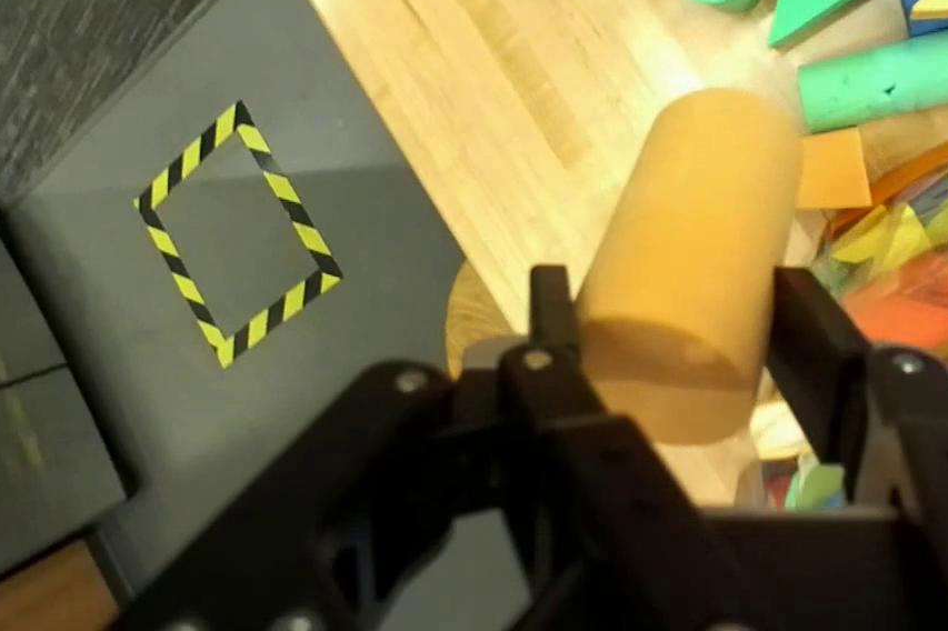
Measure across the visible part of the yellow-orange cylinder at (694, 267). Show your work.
Physical size ~ 3.4 cm
Endpoints: (598, 247), (773, 284)
Size in pixels = sqrt((773 - 598)**2 + (284 - 247)**2) = 179 px
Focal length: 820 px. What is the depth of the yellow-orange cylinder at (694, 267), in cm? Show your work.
Distance from the camera = focal length * physical size / size in pixels = 820 * 3.4 / 179 = 15.6 cm
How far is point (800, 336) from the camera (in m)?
0.151
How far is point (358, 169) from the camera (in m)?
1.888
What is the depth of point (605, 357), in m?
0.150
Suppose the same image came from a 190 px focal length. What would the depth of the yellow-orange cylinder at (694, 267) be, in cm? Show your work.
Distance from the camera = focal length * physical size / size in pixels = 190 * 3.4 / 179 = 3.6 cm
